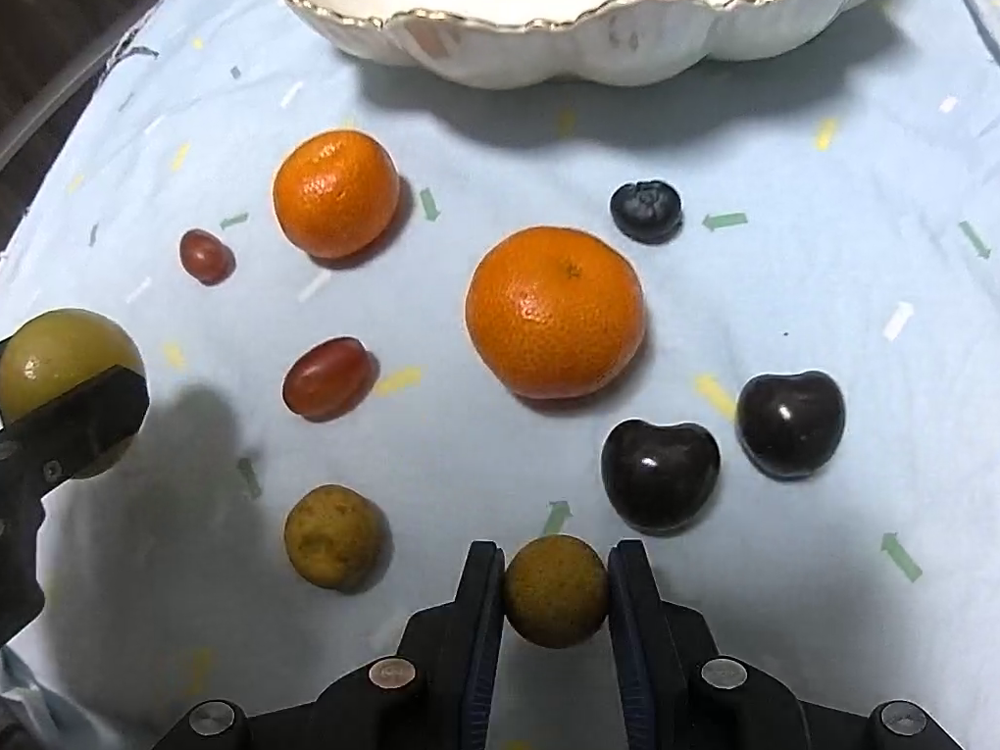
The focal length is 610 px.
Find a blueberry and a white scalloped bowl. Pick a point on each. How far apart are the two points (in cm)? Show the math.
Blueberry: pixel (647, 212), depth ≈ 17.5 cm
White scalloped bowl: pixel (596, 35), depth ≈ 14.7 cm
Offset across the image ≈ 4.8 cm
Depth offset = 17.5 − 14.7 = 2.8 cm
Total distance = √(offset across the image² + depth offset²) = √(4.8² + 2.8²) = 5.6 cm
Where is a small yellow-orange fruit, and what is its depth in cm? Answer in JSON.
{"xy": [554, 589], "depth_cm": 10.3}
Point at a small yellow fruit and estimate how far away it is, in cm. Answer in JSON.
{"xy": [333, 537], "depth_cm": 14.3}
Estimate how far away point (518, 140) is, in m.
0.206
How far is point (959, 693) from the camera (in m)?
0.120
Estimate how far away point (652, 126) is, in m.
0.201
